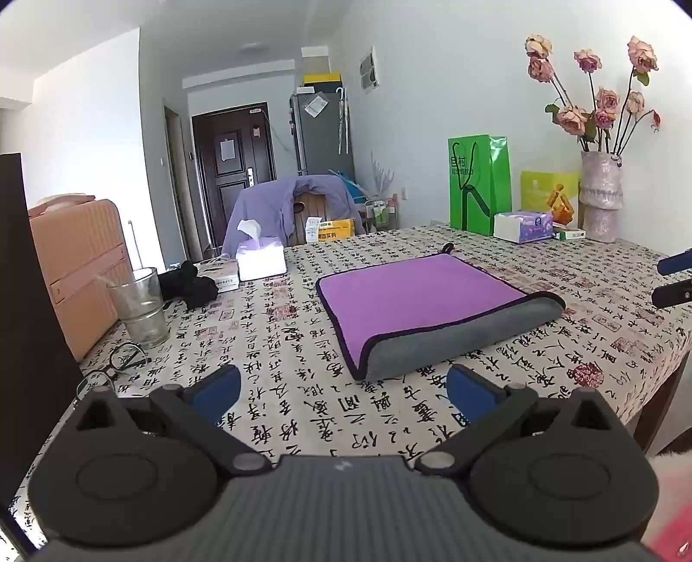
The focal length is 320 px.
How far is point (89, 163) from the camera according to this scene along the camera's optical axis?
7.000 feet

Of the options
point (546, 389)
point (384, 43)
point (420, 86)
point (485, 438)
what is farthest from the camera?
point (384, 43)

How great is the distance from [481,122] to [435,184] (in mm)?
589

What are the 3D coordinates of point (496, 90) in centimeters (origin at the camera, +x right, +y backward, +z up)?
(61.6, -102.2, 79.7)

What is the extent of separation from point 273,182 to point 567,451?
1.343 meters

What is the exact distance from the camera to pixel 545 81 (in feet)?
1.880

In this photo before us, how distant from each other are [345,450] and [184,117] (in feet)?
16.685

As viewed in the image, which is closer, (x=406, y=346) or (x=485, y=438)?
(x=485, y=438)

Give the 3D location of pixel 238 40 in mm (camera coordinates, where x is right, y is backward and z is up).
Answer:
(-1253, -2850, 2936)

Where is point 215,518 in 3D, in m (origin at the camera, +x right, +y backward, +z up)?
(-0.021, -0.040, -0.038)

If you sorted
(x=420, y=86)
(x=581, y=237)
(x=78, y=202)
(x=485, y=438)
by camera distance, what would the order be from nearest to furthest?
(x=485, y=438), (x=78, y=202), (x=581, y=237), (x=420, y=86)

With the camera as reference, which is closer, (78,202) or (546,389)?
(546,389)

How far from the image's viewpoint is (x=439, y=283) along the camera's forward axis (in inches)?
20.79

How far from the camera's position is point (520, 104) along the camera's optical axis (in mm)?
922

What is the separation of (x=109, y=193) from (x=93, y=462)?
10.542 ft

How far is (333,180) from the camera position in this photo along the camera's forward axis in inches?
51.75

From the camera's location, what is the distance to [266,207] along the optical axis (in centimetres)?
124.8

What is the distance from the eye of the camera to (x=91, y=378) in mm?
340

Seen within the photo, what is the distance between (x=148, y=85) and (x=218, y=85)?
6.710 ft

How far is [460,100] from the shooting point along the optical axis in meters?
1.286

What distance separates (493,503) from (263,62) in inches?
203.61

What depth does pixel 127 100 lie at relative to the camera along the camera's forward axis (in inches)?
80.94
